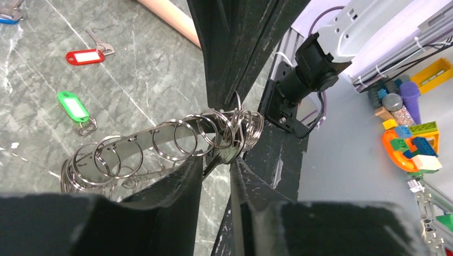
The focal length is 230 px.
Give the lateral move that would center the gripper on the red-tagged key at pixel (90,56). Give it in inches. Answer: left 7.5
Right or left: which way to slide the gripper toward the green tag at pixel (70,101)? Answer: left
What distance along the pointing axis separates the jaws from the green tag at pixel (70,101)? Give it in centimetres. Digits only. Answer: 12.4
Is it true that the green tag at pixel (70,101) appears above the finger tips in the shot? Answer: yes
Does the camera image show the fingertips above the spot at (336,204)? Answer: yes
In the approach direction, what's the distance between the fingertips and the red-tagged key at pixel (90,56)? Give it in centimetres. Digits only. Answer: 20.7
